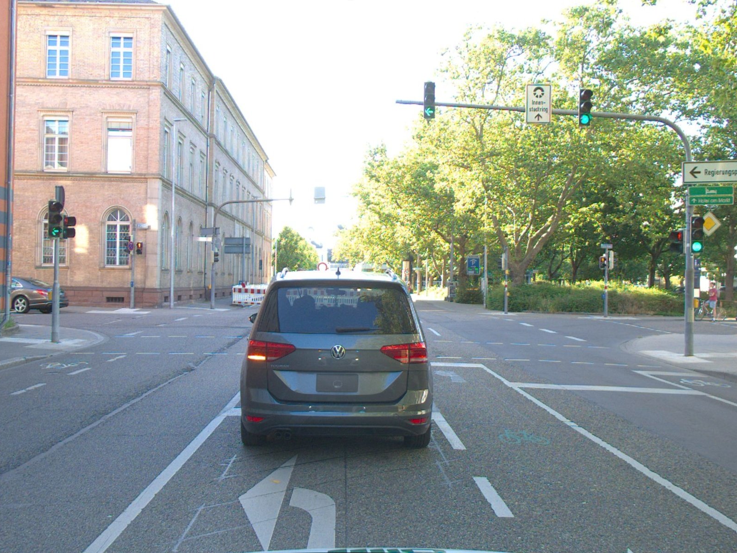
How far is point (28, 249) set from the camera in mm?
34610

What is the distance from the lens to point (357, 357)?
6.06 m

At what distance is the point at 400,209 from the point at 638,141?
97.1 feet

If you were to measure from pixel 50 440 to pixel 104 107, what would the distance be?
3069cm

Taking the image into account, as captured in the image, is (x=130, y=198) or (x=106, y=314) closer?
(x=106, y=314)

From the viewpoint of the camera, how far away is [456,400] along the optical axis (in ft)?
32.1

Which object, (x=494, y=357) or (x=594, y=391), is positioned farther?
(x=494, y=357)

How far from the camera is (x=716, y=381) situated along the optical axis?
13.1 metres

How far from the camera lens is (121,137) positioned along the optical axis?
35025mm

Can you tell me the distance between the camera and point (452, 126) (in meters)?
39.5

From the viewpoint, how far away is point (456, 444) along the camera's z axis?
711 cm

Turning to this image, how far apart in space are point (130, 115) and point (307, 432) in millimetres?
31809

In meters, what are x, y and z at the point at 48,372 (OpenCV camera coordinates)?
(-5.34, 1.52, 12.26)

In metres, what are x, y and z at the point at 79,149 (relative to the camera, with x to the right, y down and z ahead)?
(-13.65, -5.73, 34.73)

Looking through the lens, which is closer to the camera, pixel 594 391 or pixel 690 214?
pixel 594 391

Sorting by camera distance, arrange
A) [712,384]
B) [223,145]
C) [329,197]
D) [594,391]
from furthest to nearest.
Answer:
[223,145] → [329,197] → [712,384] → [594,391]

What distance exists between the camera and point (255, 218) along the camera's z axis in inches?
2840

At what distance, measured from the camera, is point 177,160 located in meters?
38.7

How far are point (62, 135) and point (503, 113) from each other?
23.9 metres

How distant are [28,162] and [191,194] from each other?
30.4ft

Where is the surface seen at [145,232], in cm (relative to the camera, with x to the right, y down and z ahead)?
(-1051, -199, 3481)

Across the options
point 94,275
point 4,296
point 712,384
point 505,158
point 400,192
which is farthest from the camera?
point 400,192

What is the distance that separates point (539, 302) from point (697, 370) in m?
26.5
